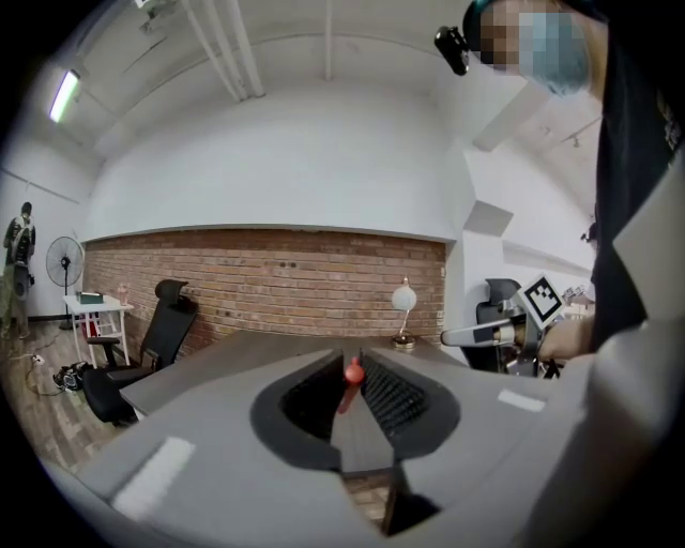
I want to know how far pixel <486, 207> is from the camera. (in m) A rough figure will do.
about 0.76 m
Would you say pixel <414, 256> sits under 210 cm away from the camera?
yes
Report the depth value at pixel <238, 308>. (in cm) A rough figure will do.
about 94 cm
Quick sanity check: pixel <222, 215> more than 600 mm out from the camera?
yes
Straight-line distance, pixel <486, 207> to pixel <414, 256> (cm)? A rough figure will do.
about 57 cm
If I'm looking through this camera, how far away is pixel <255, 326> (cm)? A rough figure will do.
about 94 cm
